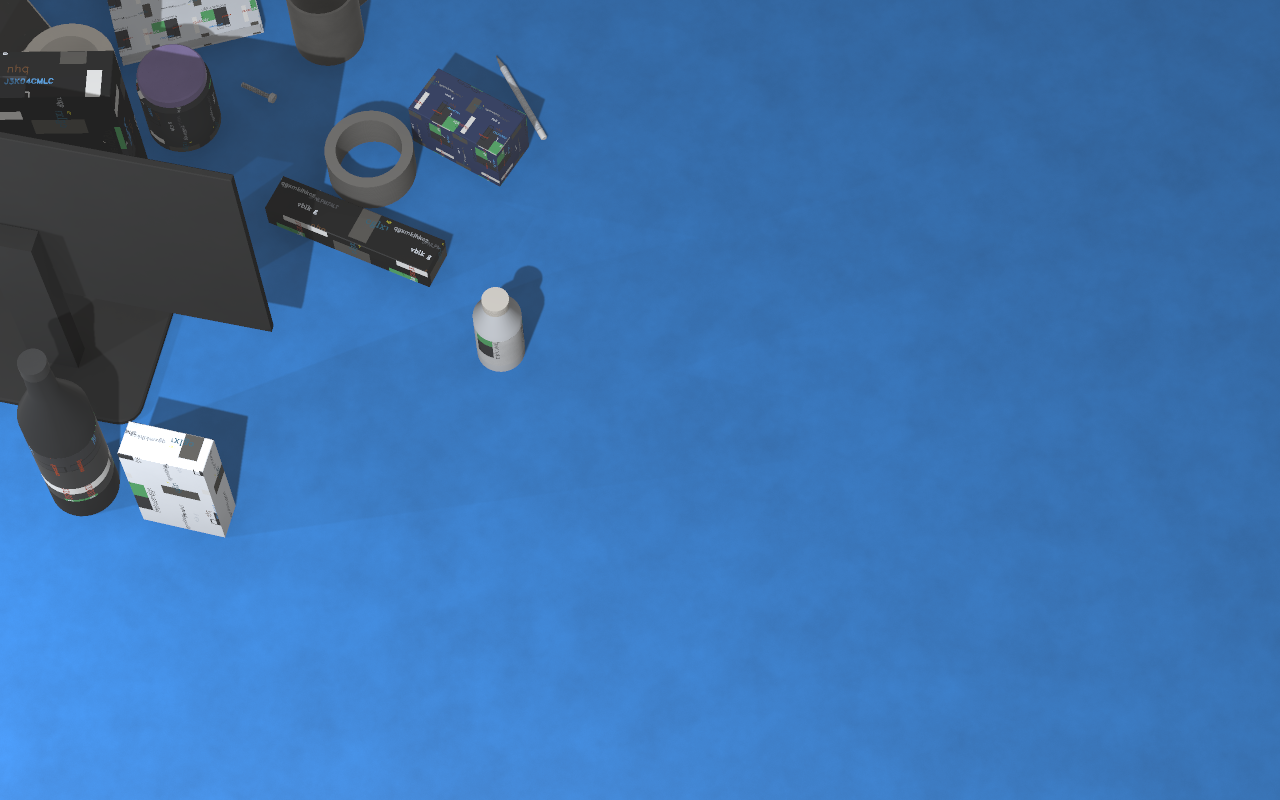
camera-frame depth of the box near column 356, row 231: 339 centimetres
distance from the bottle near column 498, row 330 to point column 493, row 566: 26 centimetres
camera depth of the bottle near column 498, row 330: 327 centimetres
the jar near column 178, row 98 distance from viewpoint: 338 centimetres
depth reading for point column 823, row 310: 338 centimetres
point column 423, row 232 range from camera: 339 centimetres
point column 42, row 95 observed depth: 316 centimetres
